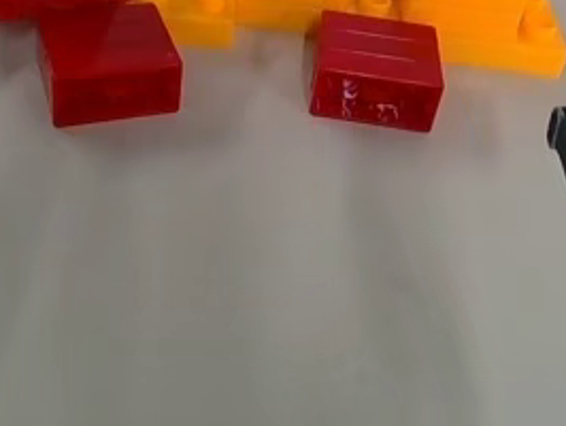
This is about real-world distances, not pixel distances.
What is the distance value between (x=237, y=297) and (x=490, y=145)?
8.3 centimetres

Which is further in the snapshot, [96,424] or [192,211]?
[192,211]

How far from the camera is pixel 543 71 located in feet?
0.778

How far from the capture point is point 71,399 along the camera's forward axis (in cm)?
14.8

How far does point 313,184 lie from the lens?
0.640 ft

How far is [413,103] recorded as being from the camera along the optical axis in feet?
0.676

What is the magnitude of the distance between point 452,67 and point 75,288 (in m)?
0.124

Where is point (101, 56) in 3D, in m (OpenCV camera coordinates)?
(-0.042, -0.036, 0.190)

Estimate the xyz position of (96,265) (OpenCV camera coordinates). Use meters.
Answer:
(-0.037, 0.010, 0.170)

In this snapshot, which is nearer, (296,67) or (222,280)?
(222,280)

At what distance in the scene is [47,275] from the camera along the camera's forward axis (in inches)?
6.55

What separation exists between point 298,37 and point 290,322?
0.098 m

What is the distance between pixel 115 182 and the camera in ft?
0.613

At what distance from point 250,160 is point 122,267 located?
4.4 centimetres

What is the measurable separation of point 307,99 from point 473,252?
0.059 m

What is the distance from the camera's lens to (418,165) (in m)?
0.205

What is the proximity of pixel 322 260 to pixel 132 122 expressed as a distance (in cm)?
5.8

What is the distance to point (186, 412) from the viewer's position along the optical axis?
0.489 feet

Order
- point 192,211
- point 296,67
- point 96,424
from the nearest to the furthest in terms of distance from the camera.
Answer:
1. point 96,424
2. point 192,211
3. point 296,67

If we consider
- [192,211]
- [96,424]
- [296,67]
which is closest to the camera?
[96,424]

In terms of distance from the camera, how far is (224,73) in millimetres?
218

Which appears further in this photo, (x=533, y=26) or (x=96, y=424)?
(x=533, y=26)

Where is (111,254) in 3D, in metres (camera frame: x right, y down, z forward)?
(-0.035, 0.008, 0.172)
